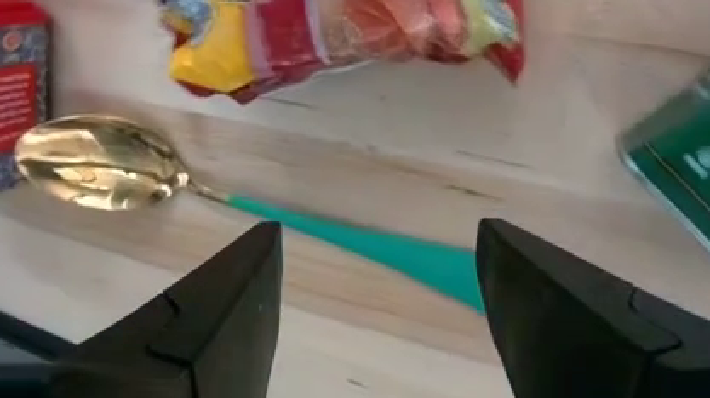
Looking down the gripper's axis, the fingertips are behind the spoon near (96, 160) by 10.6 cm.
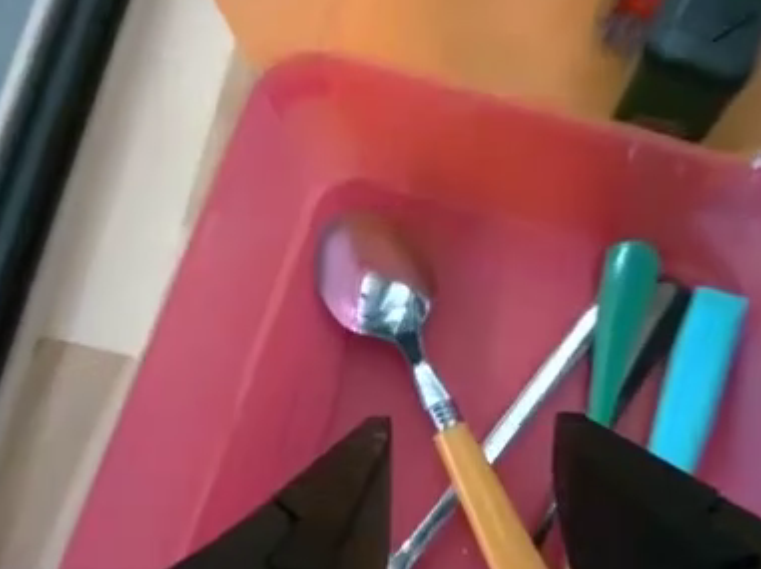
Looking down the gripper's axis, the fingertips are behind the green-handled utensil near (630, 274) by 13.5 cm.
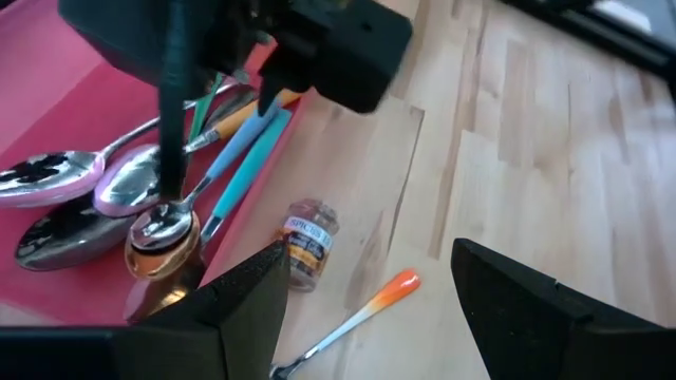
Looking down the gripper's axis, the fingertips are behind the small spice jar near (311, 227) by 10.6 cm.
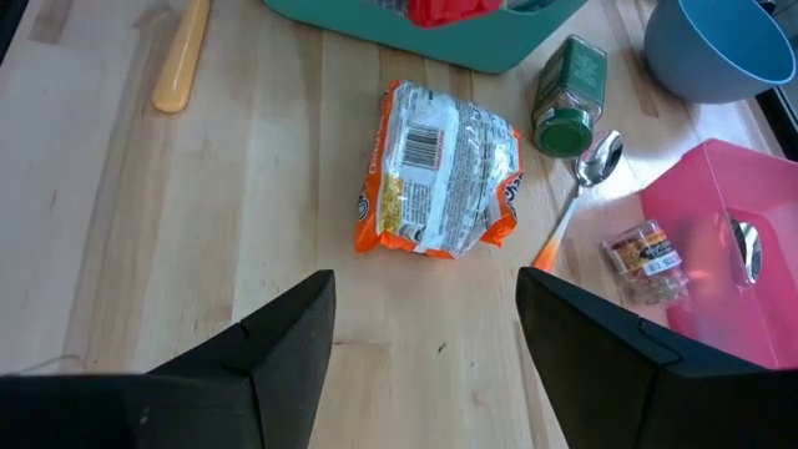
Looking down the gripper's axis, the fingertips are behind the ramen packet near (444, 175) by 15.8 cm.
